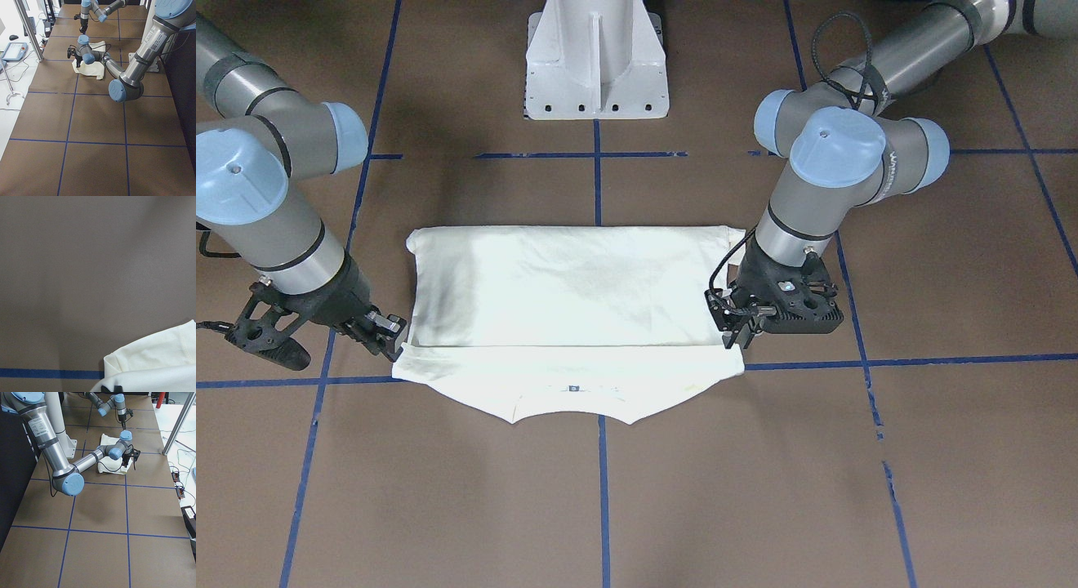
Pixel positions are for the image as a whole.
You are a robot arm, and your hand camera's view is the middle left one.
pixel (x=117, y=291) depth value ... 0.27 metres
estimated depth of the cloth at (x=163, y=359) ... 0.25 metres
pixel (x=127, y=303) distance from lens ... 0.27 metres
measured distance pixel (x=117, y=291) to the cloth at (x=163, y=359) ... 0.11 metres
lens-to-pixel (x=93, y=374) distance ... 0.24 metres
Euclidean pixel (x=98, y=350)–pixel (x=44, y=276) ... 0.12 metres
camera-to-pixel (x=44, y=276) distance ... 0.26 metres
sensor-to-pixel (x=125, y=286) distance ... 0.28 metres
